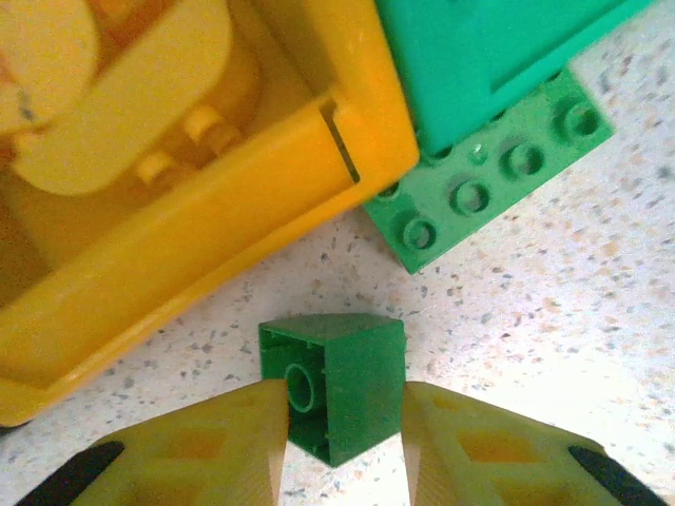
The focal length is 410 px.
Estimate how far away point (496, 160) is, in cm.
10.4
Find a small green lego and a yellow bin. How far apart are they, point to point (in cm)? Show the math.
Small green lego: at (338, 385), depth ≈ 9.9 cm
Yellow bin: at (211, 232), depth ≈ 8.8 cm
Gap in the image plane ≈ 4.5 cm
Depth gap = 9.9 - 8.8 = 1.1 cm
Total distance = √(gap in the image plane² + depth gap²) = √(4.5² + 1.1²) = 4.6 cm
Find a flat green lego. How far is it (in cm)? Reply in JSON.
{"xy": [496, 174], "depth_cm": 10.4}
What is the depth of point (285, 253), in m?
0.13
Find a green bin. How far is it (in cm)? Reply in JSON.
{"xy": [496, 53], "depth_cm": 7.9}
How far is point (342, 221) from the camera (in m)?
0.13
